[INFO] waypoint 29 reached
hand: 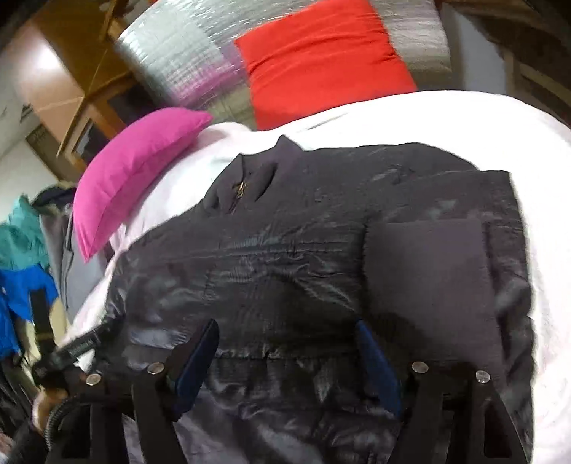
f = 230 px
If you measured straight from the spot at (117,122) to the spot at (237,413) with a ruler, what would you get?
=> Approx. 0.905 m.
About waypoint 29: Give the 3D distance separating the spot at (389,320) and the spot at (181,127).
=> Approx. 0.430 m.
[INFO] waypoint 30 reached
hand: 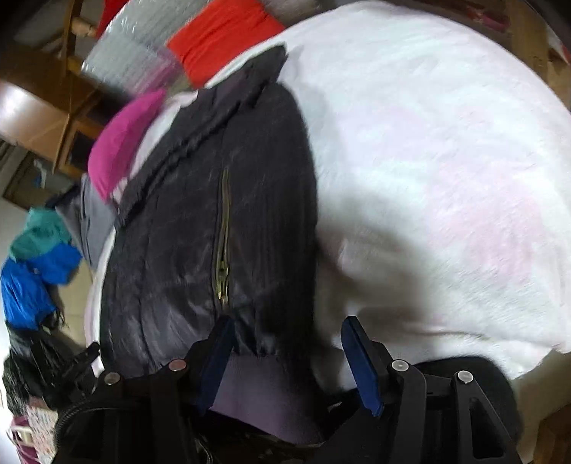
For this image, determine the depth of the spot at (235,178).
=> Approx. 0.218 m.
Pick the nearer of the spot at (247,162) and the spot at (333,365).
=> The spot at (333,365).
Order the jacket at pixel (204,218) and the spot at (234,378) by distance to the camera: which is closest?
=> The spot at (234,378).
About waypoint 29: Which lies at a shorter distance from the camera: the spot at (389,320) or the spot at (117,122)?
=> The spot at (389,320).
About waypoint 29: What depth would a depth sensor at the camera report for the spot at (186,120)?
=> Approx. 0.373 m.
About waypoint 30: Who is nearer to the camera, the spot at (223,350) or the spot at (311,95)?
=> The spot at (223,350).
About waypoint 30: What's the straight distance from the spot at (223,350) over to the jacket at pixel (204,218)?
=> Approx. 0.156 m.
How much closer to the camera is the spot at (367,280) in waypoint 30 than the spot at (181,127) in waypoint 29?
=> 0.229 m.
